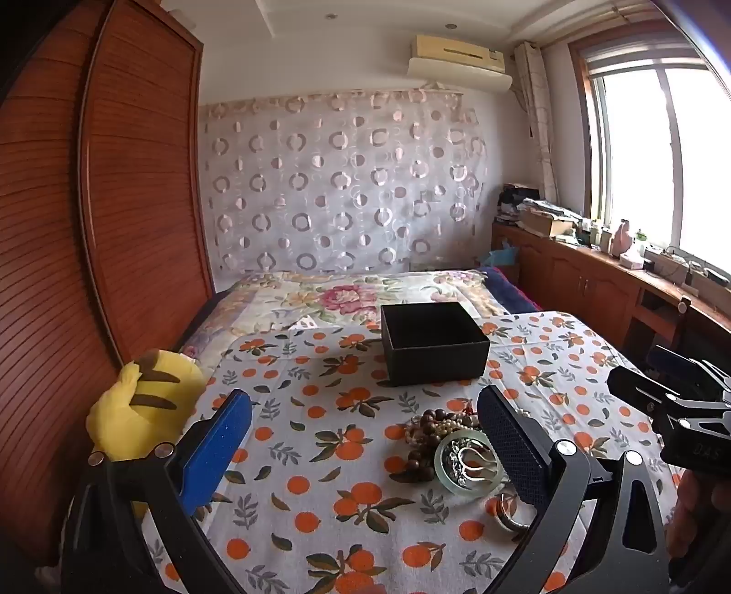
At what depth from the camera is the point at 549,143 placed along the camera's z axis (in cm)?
159.4

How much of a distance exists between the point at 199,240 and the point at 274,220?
3.244 ft

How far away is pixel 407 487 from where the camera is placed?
0.708 ft

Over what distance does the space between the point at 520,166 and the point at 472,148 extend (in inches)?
19.99

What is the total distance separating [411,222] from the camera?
7.135 feet

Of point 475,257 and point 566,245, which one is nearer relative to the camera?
point 566,245

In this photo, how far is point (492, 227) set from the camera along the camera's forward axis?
2218 millimetres

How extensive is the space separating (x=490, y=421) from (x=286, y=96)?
242.1 cm

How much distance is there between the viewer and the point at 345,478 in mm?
228

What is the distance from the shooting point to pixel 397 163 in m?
1.965

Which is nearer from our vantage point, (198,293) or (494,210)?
(198,293)

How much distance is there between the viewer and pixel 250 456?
0.246 m

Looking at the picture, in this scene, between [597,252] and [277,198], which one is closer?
[597,252]

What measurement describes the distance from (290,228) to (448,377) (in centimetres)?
203.6

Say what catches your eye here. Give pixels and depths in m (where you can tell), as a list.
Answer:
- yellow plush toy (137, 407): 0.370 m
- green bangle (466, 462)
- wooden wardrobe (92, 229)
- black box (434, 350): 0.325 m

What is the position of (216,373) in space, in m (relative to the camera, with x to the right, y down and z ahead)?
(-0.223, 0.094, 0.373)

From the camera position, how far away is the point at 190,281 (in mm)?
1081

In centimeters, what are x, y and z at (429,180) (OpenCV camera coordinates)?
(51.2, -103.6, 203.0)
